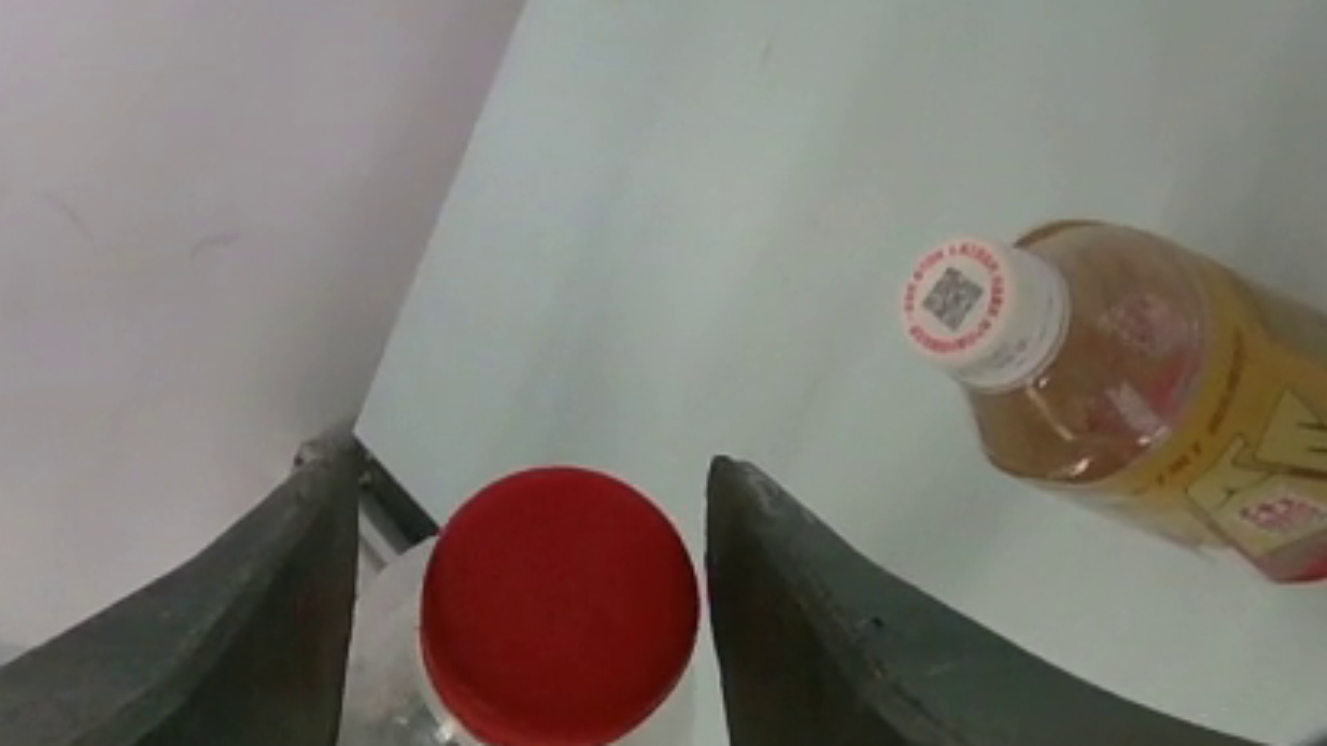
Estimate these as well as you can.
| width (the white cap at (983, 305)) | 0.033 meters |
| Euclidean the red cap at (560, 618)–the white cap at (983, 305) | 0.157 meters |
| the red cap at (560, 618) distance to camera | 0.137 meters |
